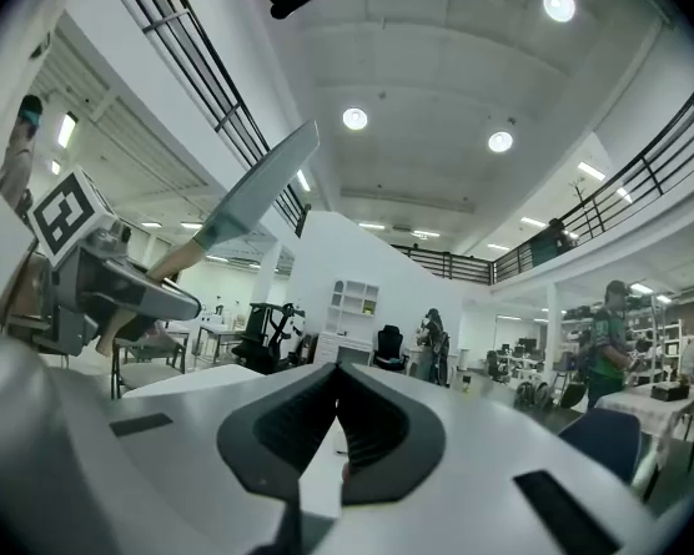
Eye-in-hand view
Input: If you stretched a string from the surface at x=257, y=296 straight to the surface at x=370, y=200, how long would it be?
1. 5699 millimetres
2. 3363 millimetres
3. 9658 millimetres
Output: 1. 5699 millimetres
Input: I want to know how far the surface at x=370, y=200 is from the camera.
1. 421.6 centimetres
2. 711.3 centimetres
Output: 2. 711.3 centimetres
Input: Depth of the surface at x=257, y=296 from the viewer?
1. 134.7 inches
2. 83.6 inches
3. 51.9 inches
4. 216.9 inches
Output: 1. 134.7 inches
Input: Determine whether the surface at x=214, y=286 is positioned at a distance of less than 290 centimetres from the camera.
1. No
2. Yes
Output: 1. No
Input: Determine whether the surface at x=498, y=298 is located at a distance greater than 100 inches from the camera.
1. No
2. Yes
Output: 2. Yes
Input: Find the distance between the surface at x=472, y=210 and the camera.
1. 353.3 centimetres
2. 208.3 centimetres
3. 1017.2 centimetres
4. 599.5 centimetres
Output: 4. 599.5 centimetres
